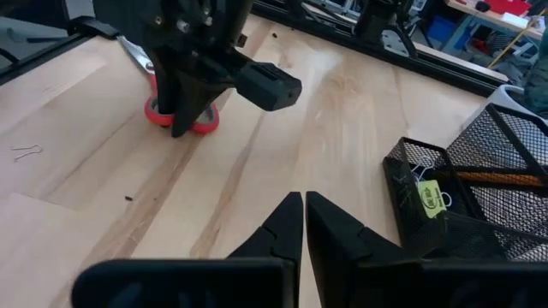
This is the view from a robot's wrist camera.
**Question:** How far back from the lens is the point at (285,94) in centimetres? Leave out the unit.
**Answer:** 20.6

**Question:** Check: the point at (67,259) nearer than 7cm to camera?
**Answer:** No

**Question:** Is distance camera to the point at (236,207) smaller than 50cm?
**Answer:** Yes

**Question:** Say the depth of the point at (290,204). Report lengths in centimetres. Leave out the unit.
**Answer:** 9.1

